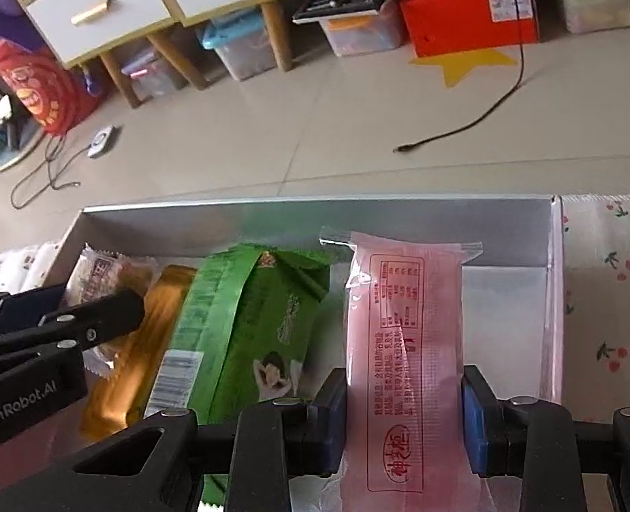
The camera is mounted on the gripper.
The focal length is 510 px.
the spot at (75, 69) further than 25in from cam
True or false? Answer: True.
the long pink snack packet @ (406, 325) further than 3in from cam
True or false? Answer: True.
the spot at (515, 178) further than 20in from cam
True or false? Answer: True.
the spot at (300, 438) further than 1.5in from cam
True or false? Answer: True.
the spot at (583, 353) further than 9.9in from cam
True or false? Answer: False.
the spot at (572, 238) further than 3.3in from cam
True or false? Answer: True.
